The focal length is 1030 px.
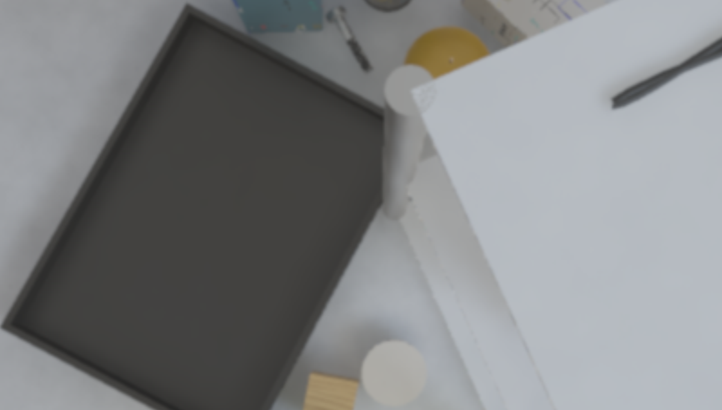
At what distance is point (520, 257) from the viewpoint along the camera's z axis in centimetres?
40.6

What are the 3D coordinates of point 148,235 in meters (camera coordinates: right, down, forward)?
(-0.185, 0.027, 0.915)

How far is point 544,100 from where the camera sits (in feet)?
1.35

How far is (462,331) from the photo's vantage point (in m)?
0.90

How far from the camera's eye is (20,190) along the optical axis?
92.4 cm

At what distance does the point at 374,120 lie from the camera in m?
0.92

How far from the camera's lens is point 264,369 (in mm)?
902

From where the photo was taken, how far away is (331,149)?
36.21 inches

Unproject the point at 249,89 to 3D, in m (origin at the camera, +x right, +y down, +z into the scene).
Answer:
(-0.098, -0.103, 0.926)

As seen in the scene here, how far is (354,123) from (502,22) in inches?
6.24

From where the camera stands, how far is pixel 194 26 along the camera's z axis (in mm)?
933

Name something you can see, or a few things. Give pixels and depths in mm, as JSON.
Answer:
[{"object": "tray", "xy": [208, 232], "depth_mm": 915}]

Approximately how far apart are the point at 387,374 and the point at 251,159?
0.22m
